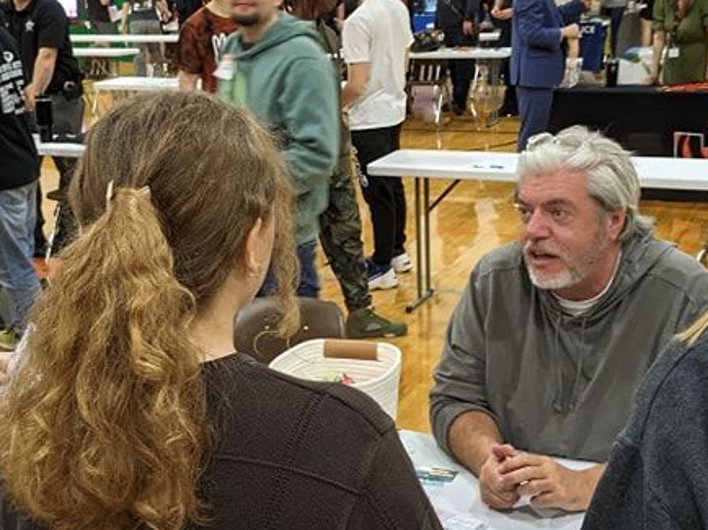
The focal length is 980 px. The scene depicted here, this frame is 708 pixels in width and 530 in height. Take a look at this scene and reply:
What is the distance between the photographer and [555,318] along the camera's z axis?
6.68ft

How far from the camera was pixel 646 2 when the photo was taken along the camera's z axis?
10098 mm

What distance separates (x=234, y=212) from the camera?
3.04ft

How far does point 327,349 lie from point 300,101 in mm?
1448

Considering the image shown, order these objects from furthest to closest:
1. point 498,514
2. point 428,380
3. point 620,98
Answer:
1. point 620,98
2. point 428,380
3. point 498,514

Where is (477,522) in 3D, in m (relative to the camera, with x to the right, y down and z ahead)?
(0.21, 0.44, 1.69)

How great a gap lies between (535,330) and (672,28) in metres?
6.18

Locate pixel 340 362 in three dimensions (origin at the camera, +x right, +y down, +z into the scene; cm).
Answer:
(-3, 20, 203)

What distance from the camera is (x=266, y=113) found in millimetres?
3360

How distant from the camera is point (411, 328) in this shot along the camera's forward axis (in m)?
4.59

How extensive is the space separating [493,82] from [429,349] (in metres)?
6.60

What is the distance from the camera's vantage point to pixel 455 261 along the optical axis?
5516 mm

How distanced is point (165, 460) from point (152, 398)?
5 cm

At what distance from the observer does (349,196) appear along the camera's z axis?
419 centimetres

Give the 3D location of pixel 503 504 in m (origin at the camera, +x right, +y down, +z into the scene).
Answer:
(0.26, 0.42, 1.73)

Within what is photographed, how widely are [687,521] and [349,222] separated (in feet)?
10.9

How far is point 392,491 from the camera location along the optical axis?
90 centimetres

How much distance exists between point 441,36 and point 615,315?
333 inches

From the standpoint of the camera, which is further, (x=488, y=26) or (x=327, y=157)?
(x=488, y=26)

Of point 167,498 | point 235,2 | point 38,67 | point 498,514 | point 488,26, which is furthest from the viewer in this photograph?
point 488,26

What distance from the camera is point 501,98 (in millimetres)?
10221

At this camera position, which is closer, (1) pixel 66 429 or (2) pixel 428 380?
(1) pixel 66 429
